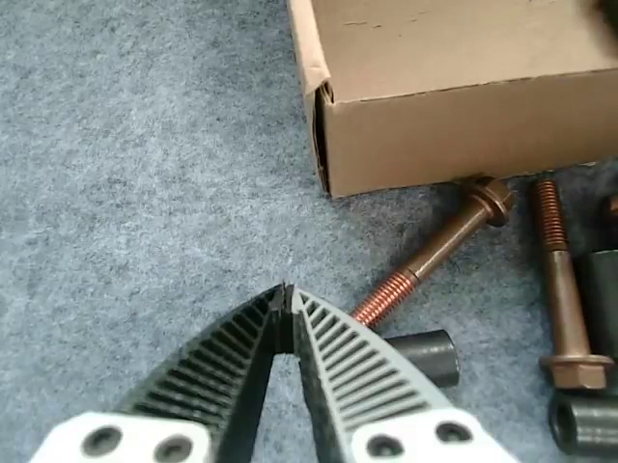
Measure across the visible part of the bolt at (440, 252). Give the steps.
Real size ≈ 5.7 cm
Edges: (393, 308), (501, 181)
Size in the image = √((501 - 393)² + (308 - 181)²) = 167 px
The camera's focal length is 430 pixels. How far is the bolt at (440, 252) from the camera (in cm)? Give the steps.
Distance from the camera = focal length × real size / size in the image = 430 × 5.7 / 167 = 14.7 cm
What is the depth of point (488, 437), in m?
0.072
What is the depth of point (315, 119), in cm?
11.8
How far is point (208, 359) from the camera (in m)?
0.095
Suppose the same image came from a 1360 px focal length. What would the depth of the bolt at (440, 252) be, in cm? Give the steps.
Distance from the camera = focal length × real size / size in the image = 1360 × 5.7 / 167 = 46.4 cm
